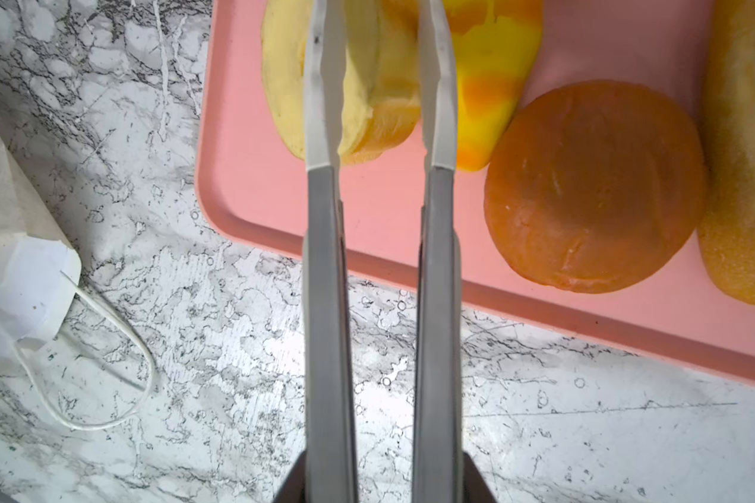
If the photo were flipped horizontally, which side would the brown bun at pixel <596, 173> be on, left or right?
Left

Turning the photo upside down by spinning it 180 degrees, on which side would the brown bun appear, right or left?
Left

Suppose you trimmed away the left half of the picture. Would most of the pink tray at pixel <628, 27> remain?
Yes

